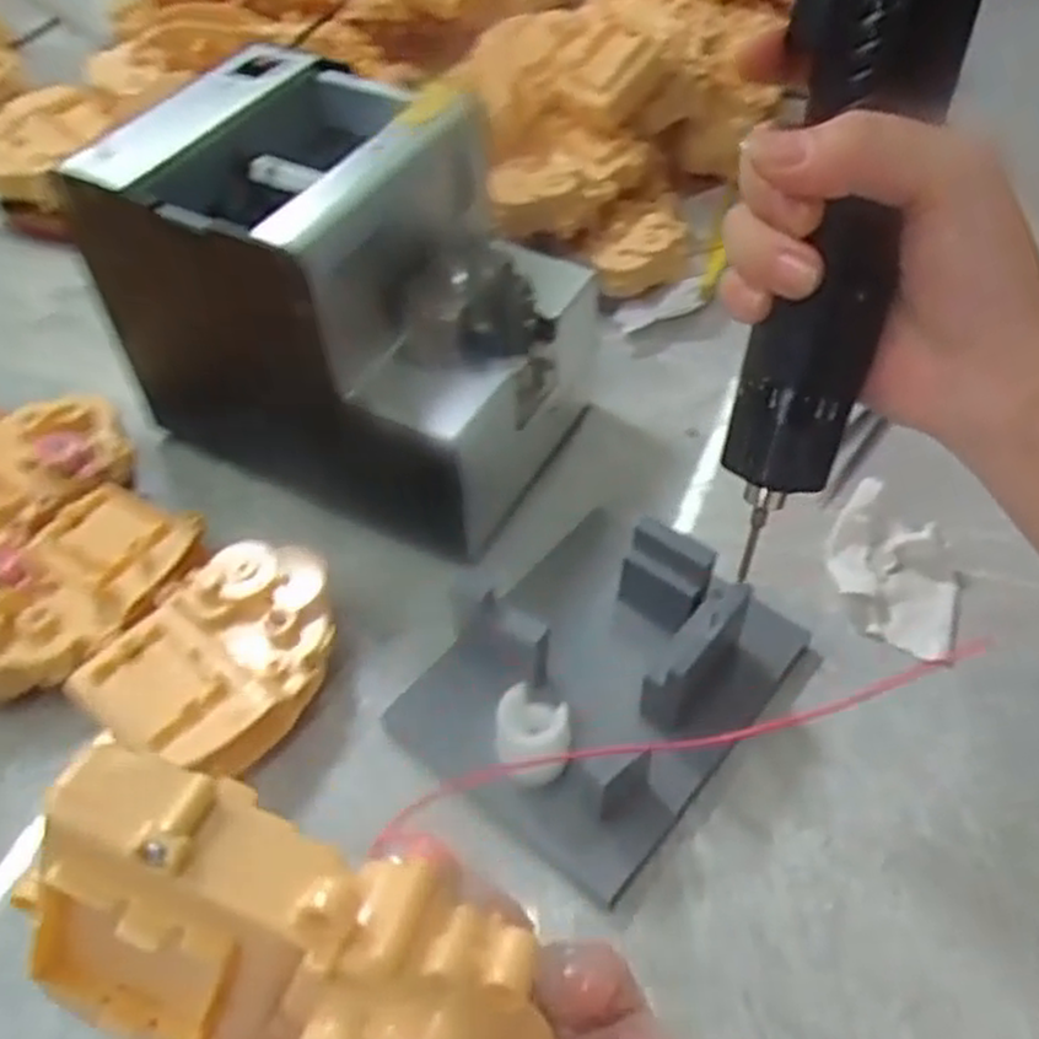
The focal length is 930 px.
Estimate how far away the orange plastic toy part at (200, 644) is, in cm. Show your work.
Edges: (113, 737), (323, 561)
Actual span ~ 10.5 cm
Span in the image = sqrt((323 - 113)**2 + (737 - 561)**2) = 274 px
Depth = focal length * actual span / span in the image = 930 * 10.5 / 274 = 35.6 cm
